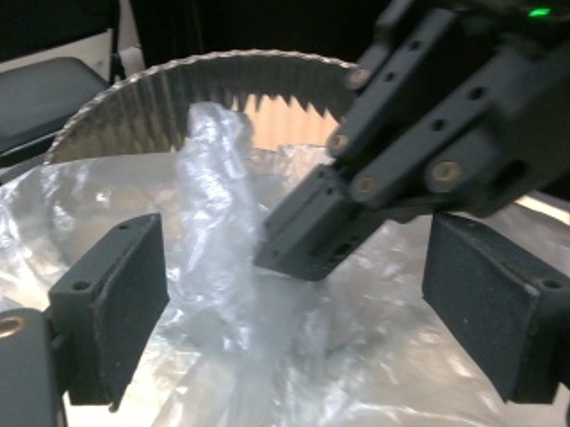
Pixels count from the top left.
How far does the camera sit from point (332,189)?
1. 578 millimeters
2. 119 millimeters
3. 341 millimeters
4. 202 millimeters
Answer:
2
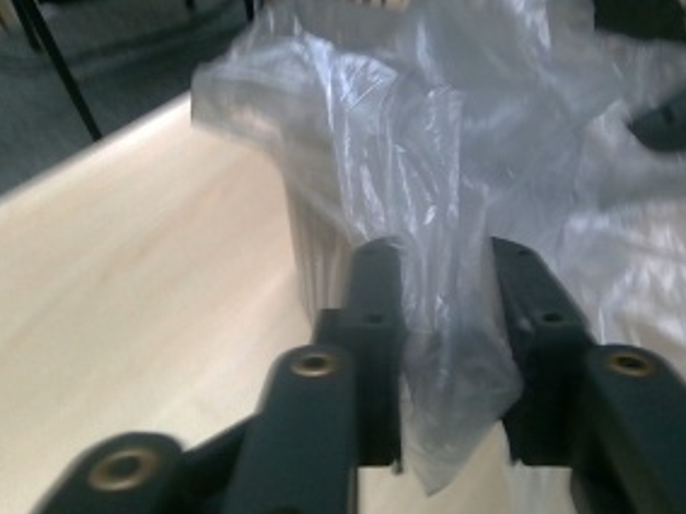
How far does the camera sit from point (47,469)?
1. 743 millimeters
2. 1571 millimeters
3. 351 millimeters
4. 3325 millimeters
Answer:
3
